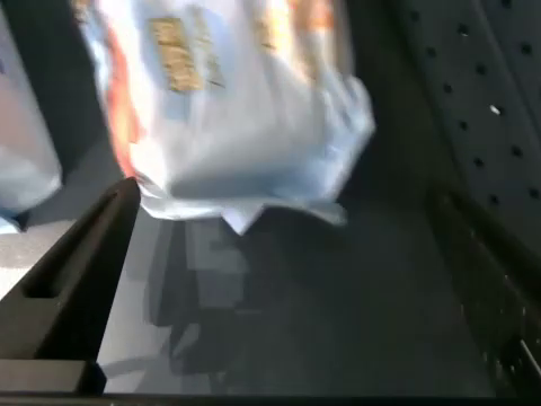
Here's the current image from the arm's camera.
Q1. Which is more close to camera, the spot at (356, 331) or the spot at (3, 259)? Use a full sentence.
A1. Looking at the spot at (356, 331) and the spot at (3, 259), what sits nearer the lens is the spot at (3, 259).

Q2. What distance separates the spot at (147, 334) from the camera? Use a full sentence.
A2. The camera sees the spot at (147, 334) at a depth of 18.0 cm.

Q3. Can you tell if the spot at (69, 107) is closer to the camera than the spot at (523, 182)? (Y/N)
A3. Y

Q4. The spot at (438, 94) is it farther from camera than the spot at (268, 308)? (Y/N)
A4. Y

